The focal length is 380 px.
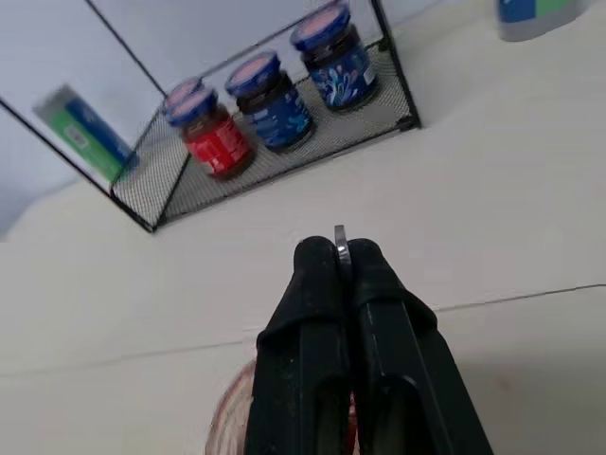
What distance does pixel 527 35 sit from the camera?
0.30 m

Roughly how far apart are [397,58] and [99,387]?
333mm

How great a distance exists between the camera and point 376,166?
0.956ft

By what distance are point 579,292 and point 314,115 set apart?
0.29m

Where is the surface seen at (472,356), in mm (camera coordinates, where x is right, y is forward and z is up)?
(80, 171, -60)

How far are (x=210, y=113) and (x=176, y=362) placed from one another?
0.22 metres

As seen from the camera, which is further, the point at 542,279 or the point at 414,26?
the point at 414,26

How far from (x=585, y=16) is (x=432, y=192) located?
0.660ft

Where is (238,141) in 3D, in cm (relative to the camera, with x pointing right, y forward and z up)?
(-6.2, 37.3, 8.6)

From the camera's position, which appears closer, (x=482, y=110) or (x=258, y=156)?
(x=482, y=110)

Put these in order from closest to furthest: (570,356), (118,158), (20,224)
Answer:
(570,356)
(118,158)
(20,224)

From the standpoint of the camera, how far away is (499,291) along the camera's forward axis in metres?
0.18

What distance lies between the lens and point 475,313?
0.18 m

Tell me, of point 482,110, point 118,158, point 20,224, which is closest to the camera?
point 482,110

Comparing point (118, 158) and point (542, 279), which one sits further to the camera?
point (118, 158)

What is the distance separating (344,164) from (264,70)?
0.11 meters

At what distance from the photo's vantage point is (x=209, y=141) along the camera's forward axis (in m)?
0.36

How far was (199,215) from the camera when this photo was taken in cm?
37.7

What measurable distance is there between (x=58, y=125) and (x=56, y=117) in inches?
0.43

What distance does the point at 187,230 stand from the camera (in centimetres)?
36.8

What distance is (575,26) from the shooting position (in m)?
0.29

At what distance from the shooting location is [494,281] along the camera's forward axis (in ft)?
0.62

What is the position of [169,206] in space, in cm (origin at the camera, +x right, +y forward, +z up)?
(-14.7, 42.2, 2.4)
